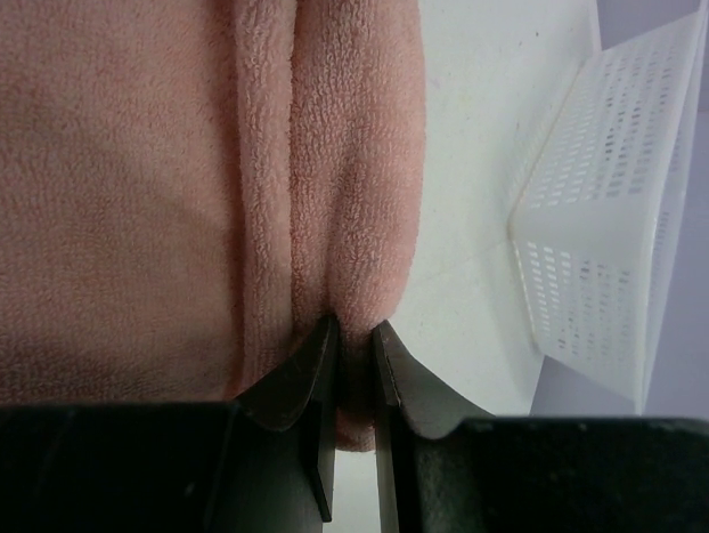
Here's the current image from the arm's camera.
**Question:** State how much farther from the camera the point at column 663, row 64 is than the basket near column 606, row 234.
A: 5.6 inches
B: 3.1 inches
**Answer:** B

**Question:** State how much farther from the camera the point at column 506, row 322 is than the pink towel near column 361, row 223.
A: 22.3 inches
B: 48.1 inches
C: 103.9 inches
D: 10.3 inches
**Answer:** D

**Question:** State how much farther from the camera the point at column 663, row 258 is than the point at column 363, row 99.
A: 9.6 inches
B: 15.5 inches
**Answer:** B

